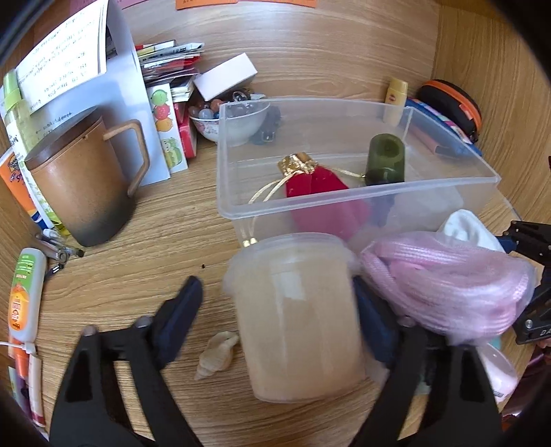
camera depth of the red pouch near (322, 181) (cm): 17.5
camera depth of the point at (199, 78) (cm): 19.4
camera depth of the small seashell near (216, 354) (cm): 10.6
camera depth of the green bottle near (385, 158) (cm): 17.3
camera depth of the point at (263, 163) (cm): 23.7
